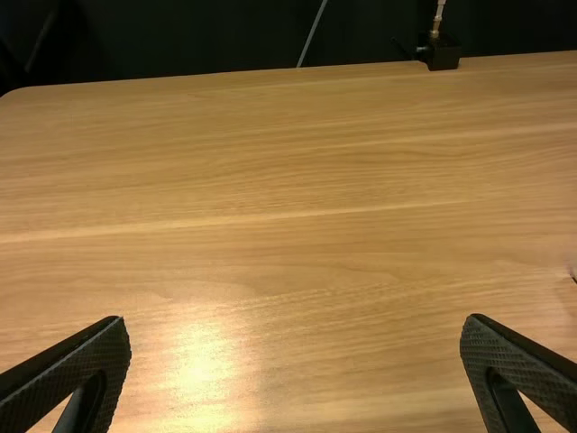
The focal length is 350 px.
Prompt: How far are pixel x=233, y=175 and pixel x=75, y=242 from each other (centimeters)? Return JSON.
Response: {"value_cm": 15}

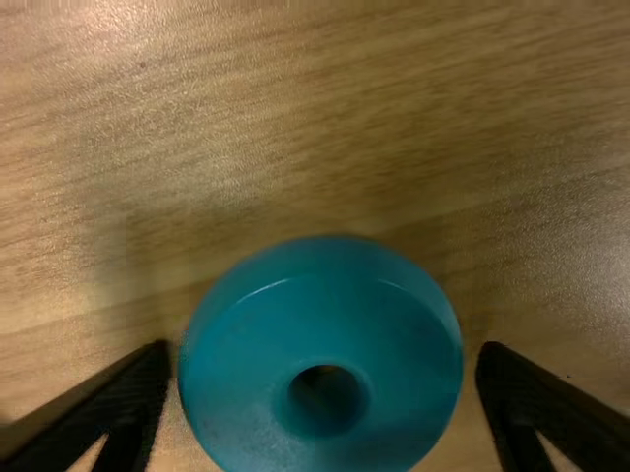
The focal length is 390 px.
Prompt: How far are pixel x=239, y=379 and pixel x=450, y=48 from each other (centimeters)? Return JSON.
Response: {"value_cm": 8}

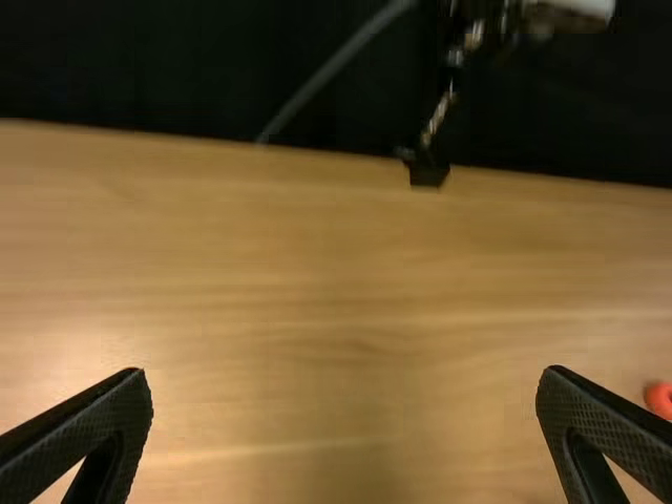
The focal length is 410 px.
Prompt: How far are pixel x=66, y=423 and pixel x=467, y=82 from each other (centimeters)? Return JSON.
Response: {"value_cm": 67}

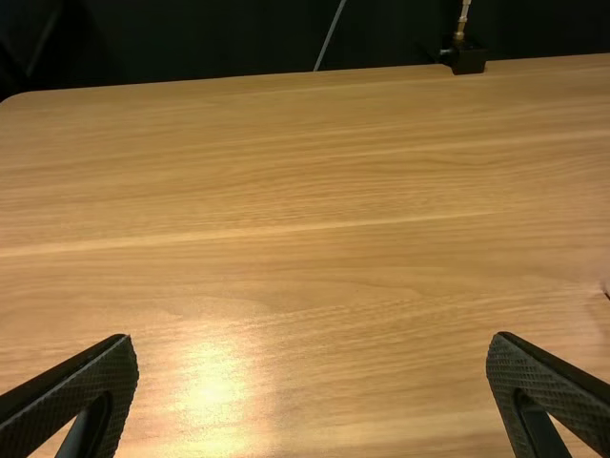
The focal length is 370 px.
Prompt: How far are pixel x=276, y=151 and pixel x=66, y=303 from each other (centimeters)? Return JSON.
Response: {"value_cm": 24}

